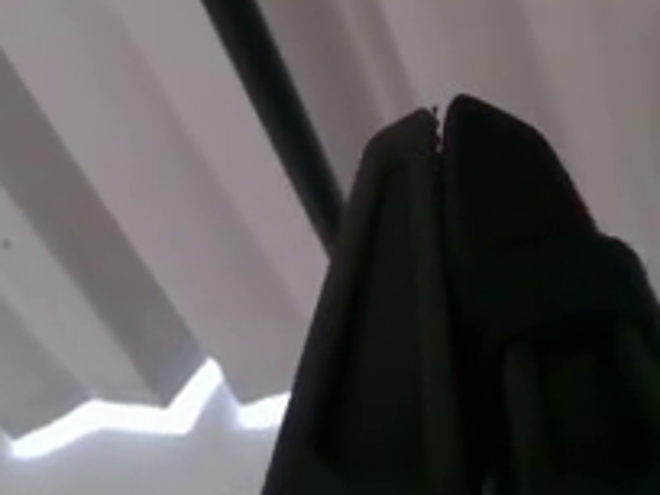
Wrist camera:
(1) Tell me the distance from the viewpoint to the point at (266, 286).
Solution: 1.37 m.
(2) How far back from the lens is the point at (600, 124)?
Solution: 1.09 m.
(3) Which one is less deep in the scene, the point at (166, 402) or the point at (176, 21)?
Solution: The point at (176, 21).
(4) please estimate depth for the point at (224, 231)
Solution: 1.29 m.
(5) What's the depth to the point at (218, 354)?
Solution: 1.47 m.
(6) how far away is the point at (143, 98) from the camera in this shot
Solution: 1.14 m.
